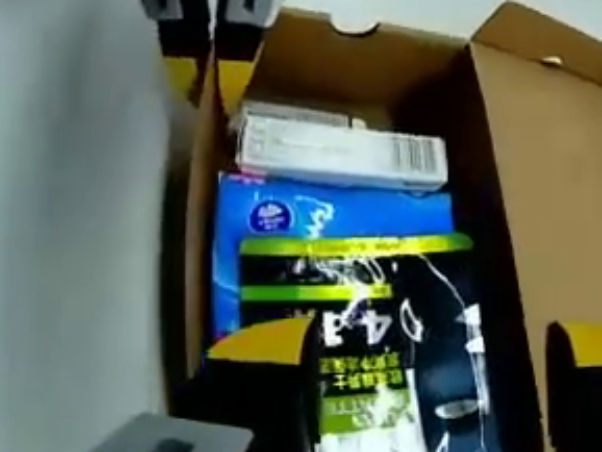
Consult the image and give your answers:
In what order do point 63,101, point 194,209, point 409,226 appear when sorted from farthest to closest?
point 63,101
point 409,226
point 194,209

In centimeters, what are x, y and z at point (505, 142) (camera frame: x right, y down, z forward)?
(11.3, -4.4, 22.2)

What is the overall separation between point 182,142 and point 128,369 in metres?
0.150

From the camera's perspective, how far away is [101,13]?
30.0cm

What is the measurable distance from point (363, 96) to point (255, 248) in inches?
5.69

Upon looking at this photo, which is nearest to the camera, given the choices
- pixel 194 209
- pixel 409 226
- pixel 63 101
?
pixel 194 209

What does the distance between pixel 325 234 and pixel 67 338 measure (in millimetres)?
173

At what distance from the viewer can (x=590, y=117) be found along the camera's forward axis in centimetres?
25.8

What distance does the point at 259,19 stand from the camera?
200mm

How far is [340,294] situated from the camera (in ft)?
0.685

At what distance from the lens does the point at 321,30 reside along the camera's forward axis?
234mm

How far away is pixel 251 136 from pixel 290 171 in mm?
28

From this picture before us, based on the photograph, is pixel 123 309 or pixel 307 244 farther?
pixel 123 309

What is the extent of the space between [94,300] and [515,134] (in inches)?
10.67

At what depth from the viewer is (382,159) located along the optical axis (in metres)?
0.234

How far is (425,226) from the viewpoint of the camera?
0.234 m

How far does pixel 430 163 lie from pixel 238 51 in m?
0.123

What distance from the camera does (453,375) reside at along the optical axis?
8.02 inches

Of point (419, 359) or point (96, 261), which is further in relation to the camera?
point (96, 261)

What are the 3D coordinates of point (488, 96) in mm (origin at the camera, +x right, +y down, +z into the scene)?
(107, -73, 228)

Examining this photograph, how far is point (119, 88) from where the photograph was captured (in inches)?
11.30

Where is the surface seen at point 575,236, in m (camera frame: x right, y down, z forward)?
(0.157, 0.012, 0.220)

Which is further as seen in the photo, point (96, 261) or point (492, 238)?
point (96, 261)
